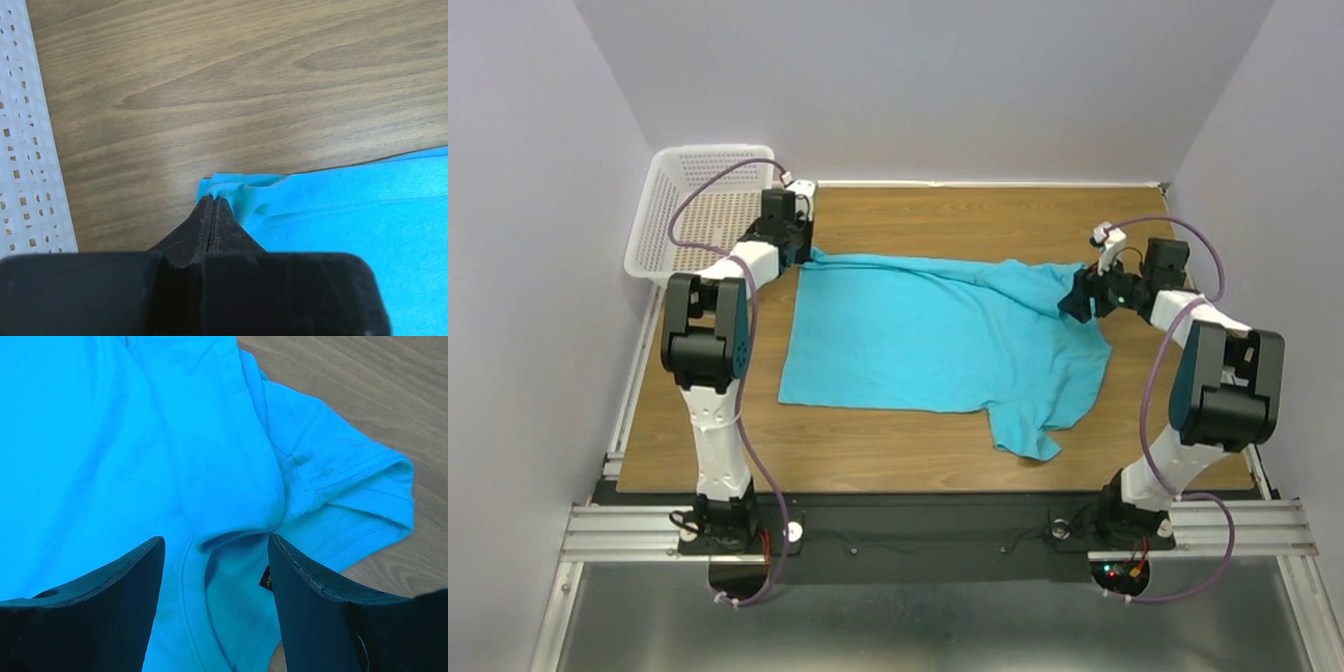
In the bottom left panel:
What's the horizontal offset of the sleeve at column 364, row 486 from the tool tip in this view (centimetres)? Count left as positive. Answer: -10.3
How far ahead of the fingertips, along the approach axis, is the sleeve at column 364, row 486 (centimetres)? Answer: 5.3
